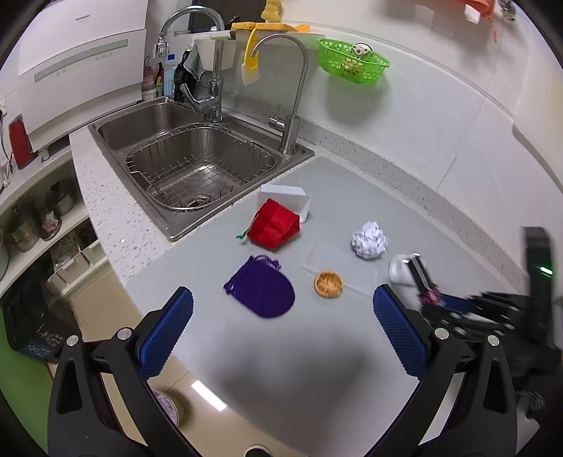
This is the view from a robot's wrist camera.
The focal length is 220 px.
the stainless steel sink seen at 197,165 distance from lens ... 61 centimetres
the surface at 267,80 distance from lens ... 53 centimetres
the surface at 198,358 distance from lens ... 18 centimetres
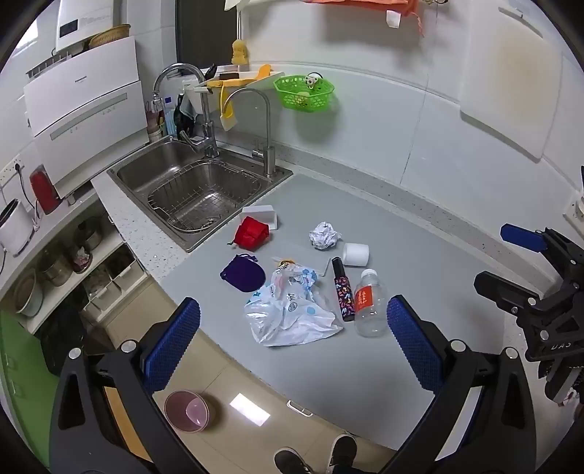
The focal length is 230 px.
the green basket seen at 305,92 distance from lens ... 47 centimetres
the speckled countertop seen at 365,182 distance from lens ... 60 centimetres
the stainless double sink seen at 197,190 distance from lens ... 77 centimetres
